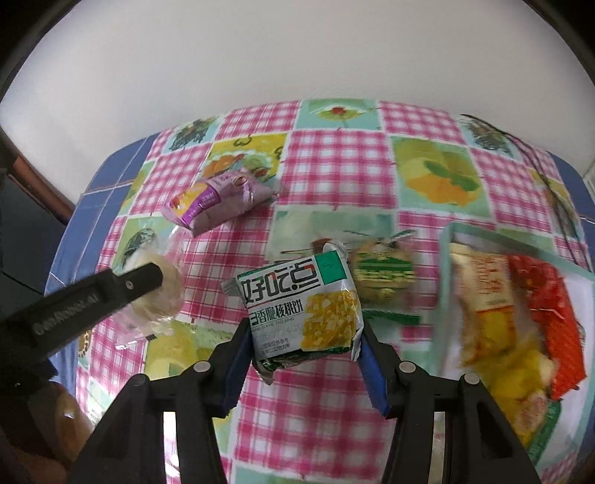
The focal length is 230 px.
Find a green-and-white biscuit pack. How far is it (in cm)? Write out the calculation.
Location: (301, 305)
Edges: (251, 330), (358, 298)
Size in the image = √((358 - 251)² + (330 - 298)²) = 112 px
Physical size ≈ 5.3 cm
Depth = focal length × physical size / size in the image = 230 × 5.3 / 112 = 10.9 cm
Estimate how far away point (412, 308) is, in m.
0.169
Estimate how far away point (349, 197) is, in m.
0.217
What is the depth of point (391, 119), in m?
0.255
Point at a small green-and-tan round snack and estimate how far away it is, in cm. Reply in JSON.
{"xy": [383, 275], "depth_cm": 16.3}
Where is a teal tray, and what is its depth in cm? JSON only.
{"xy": [450, 238], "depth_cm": 15.7}
